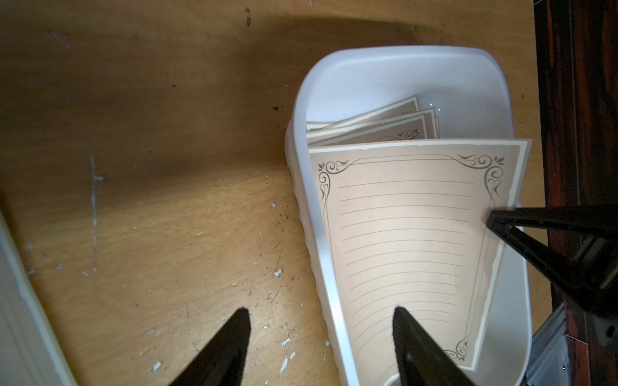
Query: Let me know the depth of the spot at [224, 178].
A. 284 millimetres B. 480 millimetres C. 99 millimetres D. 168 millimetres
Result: D.
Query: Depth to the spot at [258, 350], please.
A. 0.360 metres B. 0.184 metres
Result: B.
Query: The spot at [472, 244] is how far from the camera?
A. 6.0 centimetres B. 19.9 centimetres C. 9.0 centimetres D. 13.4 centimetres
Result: B.
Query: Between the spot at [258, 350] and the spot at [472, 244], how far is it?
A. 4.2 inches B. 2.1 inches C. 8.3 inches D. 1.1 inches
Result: C.
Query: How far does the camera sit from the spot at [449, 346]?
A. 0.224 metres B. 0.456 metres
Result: A.
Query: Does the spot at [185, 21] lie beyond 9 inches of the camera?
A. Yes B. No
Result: B.
